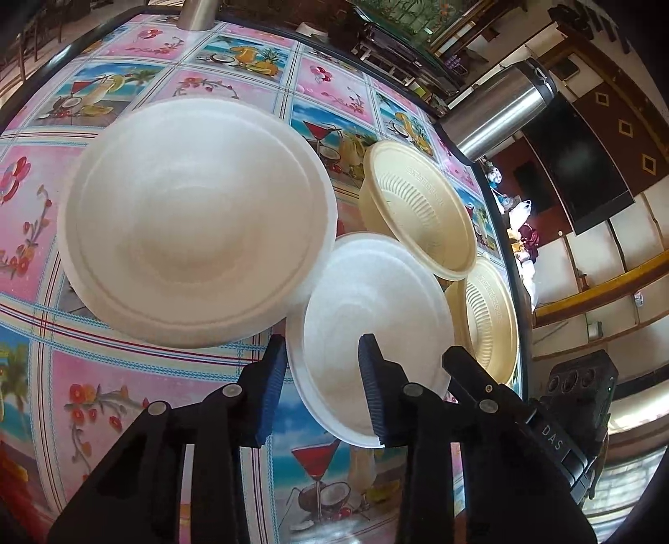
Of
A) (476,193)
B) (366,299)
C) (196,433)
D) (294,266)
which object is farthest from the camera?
(476,193)

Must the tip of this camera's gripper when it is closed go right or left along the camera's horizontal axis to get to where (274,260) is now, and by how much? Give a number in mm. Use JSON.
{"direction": "left", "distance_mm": 25}

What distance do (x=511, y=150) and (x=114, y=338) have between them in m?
2.913

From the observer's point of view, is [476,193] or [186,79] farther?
[476,193]

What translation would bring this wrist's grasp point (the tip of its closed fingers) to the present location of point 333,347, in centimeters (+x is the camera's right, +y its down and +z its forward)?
(0.8, 1.4, 3.8)

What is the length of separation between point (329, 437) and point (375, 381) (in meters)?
0.097

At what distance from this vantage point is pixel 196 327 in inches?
3.55

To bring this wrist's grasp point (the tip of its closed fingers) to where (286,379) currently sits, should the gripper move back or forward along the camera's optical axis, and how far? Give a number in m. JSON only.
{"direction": "forward", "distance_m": 0.021}

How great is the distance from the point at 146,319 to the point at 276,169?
0.116 metres

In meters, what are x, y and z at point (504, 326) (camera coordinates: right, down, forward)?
(0.226, 0.064, 0.255)

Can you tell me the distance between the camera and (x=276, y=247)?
0.480ft

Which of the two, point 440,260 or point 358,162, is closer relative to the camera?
point 440,260

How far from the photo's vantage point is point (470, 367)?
0.121 metres

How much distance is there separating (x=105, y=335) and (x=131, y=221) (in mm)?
69

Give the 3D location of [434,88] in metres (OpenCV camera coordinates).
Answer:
(0.848, -1.396, 1.424)

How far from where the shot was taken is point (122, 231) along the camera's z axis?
113 millimetres

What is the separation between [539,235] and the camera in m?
1.528

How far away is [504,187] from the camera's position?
188.8 centimetres

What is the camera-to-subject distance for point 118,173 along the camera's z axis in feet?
0.337

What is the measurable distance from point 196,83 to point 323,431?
0.335 meters

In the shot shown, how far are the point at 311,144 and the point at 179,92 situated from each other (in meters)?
0.151

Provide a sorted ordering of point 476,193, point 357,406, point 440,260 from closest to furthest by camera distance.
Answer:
point 357,406 → point 440,260 → point 476,193

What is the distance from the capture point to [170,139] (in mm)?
123

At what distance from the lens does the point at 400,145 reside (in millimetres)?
221

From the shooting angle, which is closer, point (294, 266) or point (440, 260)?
point (294, 266)

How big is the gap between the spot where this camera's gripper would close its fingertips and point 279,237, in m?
0.064

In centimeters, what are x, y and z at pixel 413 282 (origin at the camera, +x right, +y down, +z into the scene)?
(6.7, 0.6, 17.8)
